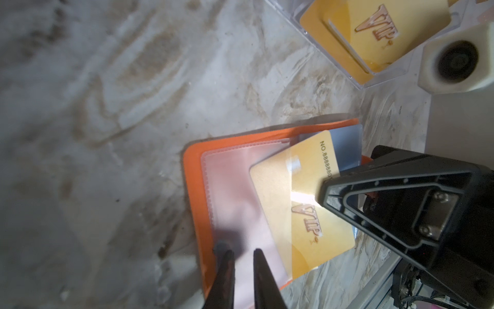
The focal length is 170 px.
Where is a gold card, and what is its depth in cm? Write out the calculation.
Pixel: (312, 236)
Edges: (288, 149), (329, 259)
Size in the image = √((329 − 288)² + (259 − 149)²) = 117 px
Real size ≈ 8.0 cm
Depth = focal length × real size / size in the image = 170 × 8.0 / 117 = 11.6 cm
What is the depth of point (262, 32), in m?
0.094
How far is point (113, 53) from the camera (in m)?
0.062
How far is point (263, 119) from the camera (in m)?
0.101
